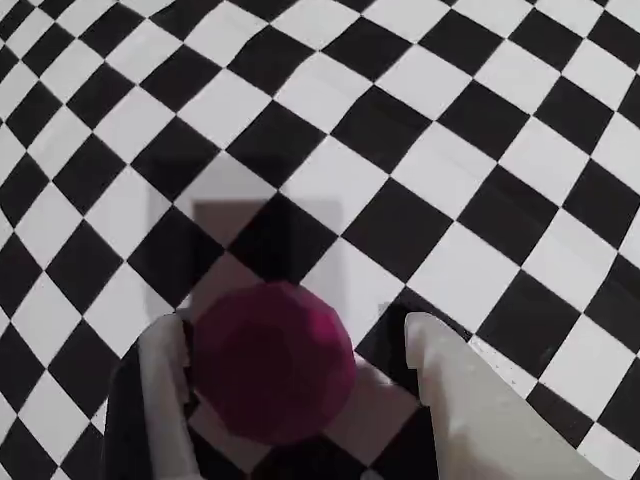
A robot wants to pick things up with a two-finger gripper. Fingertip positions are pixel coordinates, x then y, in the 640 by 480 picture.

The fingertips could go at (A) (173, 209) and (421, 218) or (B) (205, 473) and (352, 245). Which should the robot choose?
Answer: B

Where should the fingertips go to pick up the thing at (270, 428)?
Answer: [[237, 475], [338, 257]]

